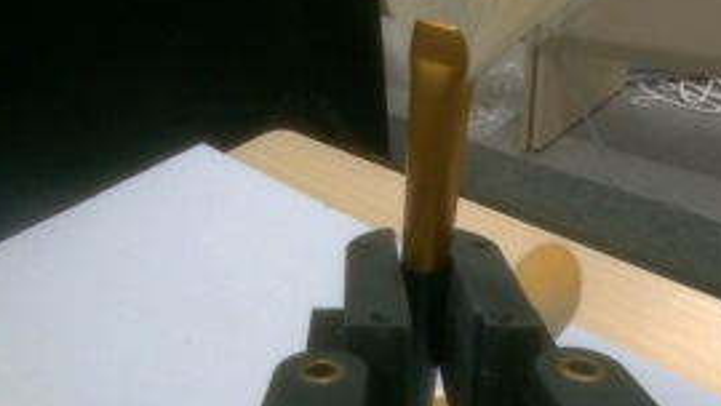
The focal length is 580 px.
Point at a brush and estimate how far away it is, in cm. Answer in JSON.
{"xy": [463, 9], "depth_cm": 8.2}
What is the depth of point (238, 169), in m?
0.56
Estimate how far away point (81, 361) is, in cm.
37.3
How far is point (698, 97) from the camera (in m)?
2.05
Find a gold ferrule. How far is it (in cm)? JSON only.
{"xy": [439, 54], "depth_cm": 8.1}
